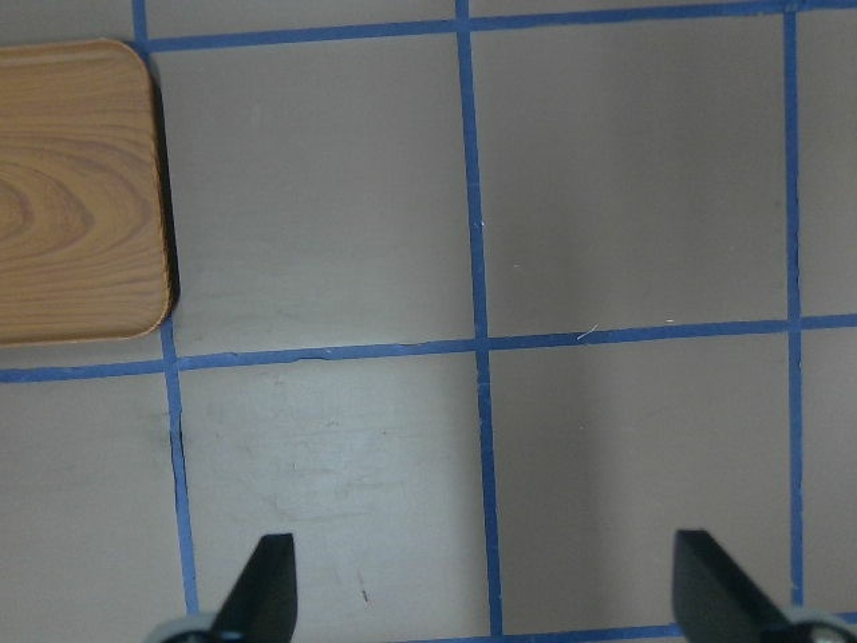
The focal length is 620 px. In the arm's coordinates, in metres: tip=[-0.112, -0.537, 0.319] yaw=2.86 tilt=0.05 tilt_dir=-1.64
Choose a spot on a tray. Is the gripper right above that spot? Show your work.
Tray: pixel (74, 189)
Going straight down, the gripper lands at: (452, 373)
Error right in the image ≈ -0.285 m
Error up in the image ≈ 0.142 m
Image right, in the arm's axes = (cos(yaw), sin(yaw)) = (cos(2.86), sin(2.86)) = (-0.961, 0.278)
Image up, in the arm's axes = (-sin(yaw), cos(yaw)) = (-0.278, -0.961)
Move = error right · image right + error up · image up = -0.285 · (-0.961, 0.278) + 0.142 · (-0.278, -0.961) = (0.234, -0.216) m
Goal = tip + move = (-0.112, -0.537) + (0.234, -0.216) = (0.122, -0.753) m
Length of the move = √(0.234² + (-0.216)²) = 0.318 m
Lined up (within 0.02 m)? 0.318 ≥ 0.02, so no
